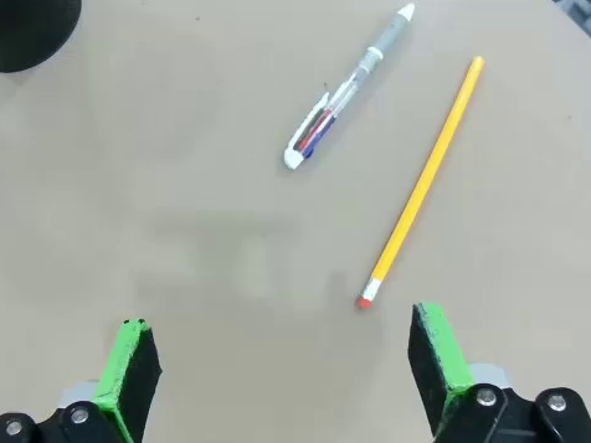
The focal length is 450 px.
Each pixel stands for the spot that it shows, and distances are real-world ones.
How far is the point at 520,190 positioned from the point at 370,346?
0.148 meters

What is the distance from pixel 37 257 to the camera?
223 millimetres

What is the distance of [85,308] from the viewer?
0.743ft

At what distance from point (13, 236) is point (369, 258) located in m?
0.206

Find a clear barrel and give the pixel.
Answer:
(349, 85)

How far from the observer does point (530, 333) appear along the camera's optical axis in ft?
0.909

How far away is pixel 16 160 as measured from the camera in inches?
8.84

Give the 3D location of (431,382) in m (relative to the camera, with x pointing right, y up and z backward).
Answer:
(0.036, -0.042, -0.110)

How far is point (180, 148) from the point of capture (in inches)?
9.59

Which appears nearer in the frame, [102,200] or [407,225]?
[102,200]

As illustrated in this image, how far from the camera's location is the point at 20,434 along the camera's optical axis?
0.075 meters

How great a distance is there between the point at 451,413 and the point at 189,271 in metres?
0.173

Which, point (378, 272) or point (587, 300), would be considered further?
point (587, 300)

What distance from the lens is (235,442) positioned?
0.236 meters

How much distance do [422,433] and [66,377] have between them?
8.56 inches

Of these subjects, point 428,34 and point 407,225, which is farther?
point 428,34

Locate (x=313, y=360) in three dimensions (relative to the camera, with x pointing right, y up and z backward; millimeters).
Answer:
(11, -79, -248)

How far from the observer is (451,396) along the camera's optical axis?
9.6 centimetres
